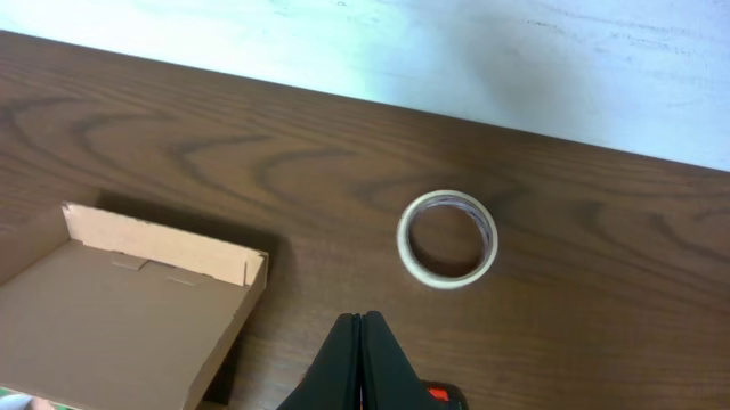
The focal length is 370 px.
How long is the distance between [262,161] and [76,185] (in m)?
0.191

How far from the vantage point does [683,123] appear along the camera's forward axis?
35.5 cm

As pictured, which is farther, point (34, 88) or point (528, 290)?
point (34, 88)

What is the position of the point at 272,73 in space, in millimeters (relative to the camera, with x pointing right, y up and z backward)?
(-100, 146, -413)

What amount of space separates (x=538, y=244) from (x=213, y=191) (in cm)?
33.1

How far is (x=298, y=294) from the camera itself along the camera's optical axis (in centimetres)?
34.9

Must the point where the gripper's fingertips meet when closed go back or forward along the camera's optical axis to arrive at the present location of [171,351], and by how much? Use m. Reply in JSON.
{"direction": "forward", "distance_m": 0.178}

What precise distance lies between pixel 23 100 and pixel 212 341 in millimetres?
358

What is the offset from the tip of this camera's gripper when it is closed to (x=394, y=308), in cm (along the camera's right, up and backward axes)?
(3.1, -6.3, -25.2)

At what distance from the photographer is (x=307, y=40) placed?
14.42 inches

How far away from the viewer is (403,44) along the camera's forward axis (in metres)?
0.348

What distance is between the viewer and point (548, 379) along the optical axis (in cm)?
33.0

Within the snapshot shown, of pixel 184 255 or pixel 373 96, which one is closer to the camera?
pixel 184 255

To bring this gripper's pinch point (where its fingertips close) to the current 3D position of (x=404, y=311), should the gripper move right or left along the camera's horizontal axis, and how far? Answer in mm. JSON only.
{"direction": "right", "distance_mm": 40}

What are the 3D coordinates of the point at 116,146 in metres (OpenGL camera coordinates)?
(-0.260, 0.061, -0.390)

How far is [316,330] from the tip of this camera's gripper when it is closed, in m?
0.262

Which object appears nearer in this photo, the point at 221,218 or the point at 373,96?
the point at 221,218

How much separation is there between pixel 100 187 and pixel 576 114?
0.491m

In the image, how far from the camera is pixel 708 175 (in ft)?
1.287

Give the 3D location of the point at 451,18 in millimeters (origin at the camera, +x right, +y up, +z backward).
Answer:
(77, 160, -317)

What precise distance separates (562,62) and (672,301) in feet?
0.827

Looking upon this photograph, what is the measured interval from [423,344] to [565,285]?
0.490ft

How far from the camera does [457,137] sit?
40.1 cm

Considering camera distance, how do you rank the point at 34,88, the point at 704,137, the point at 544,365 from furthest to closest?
1. the point at 34,88
2. the point at 704,137
3. the point at 544,365

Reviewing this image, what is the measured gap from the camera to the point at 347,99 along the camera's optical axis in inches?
16.21

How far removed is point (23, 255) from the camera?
30.5 centimetres

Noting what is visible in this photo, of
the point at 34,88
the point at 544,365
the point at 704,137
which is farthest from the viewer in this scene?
the point at 34,88
